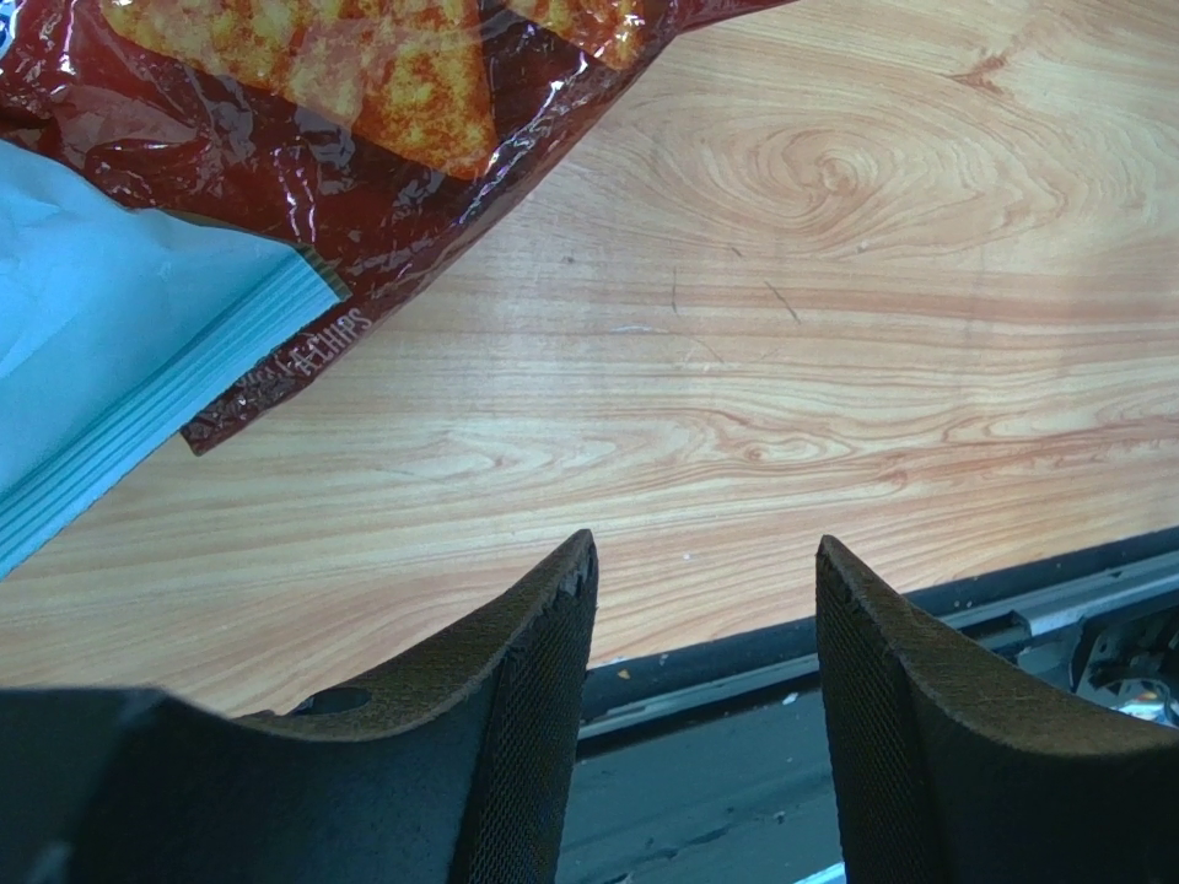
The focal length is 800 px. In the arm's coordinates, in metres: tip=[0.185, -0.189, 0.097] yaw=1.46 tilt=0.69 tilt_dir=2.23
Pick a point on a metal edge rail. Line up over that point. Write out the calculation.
Metal edge rail: pixel (1166, 561)
Where the gripper would land: (537, 401)
Gap right in the picture ≈ 0.372 m
Gap up in the picture ≈ -0.168 m
Picture right, in the arm's axes = (cos(yaw), sin(yaw)) = (cos(1.46), sin(1.46)) = (0.111, 0.994)
Picture up, in the arm's axes = (-sin(yaw), cos(yaw)) = (-0.994, 0.111)
Move = gap right × picture right + gap up × picture up = 0.372 × (0.111, 0.994) + (-0.168) × (-0.994, 0.111) = (0.208, 0.351) m
New position = tip + move = (0.185, -0.189) + (0.208, 0.351) = (0.393, 0.162) m
Length of the move = √(0.208² + 0.351²) = 0.408 m
Lined up before the move (within 0.02 m)? 0.408 ≥ 0.02, so no
